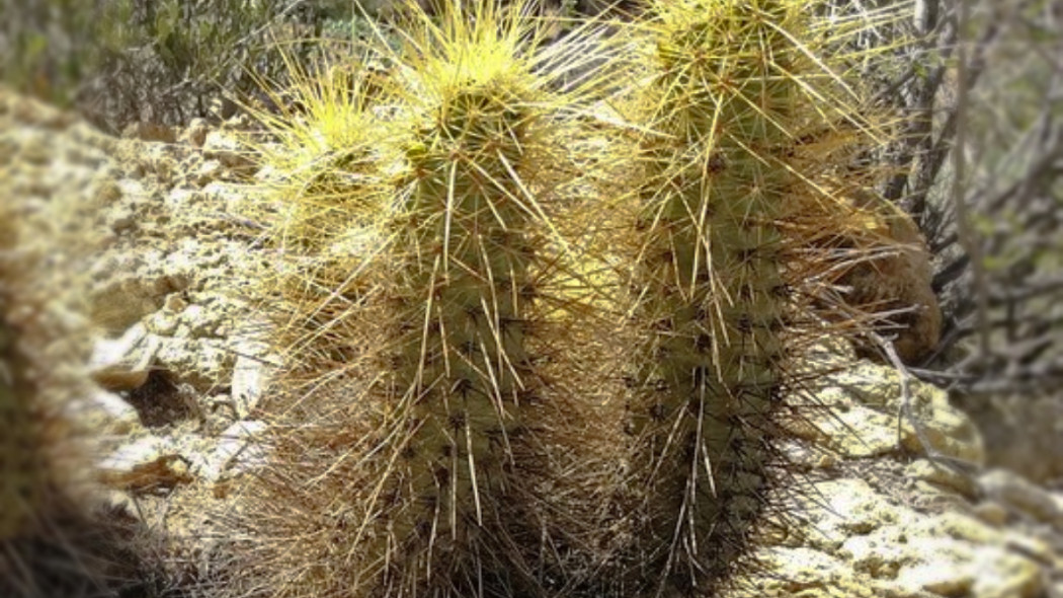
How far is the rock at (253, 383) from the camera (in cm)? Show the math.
Opposite edges: (253, 357), (242, 418)
Real size ≈ 3.7 cm
Size in the image = √((253 − 242)² + (418 − 357)²) = 62 px
Focal length ≈ 1080 px
Depth = focal length × real size / size in the image = 1080 × 3.7 / 62 = 64.5 cm
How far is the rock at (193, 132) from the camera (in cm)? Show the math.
Opposite edges: (201, 118), (190, 144)
Real size ≈ 2.1 cm
Size in the image = √((201 − 190)² + (144 − 118)²) = 28 px
Depth = focal length × real size / size in the image = 1080 × 2.1 / 28 = 81.0 cm
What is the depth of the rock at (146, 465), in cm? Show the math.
Opposite edges: (100, 479), (183, 457)
Real size ≈ 4.6 cm
Size in the image = √((183 − 100)² + (479 − 457)²) = 86 px
Depth = focal length × real size / size in the image = 1080 × 4.6 / 86 = 57.8 cm
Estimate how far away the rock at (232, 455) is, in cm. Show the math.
Opposite edges: (197, 473), (266, 429)
Real size ≈ 4.7 cm
Size in the image = √((266 − 197)² + (473 − 429)²) = 82 px
Depth = focal length × real size / size in the image = 1080 × 4.7 / 82 = 61.9 cm
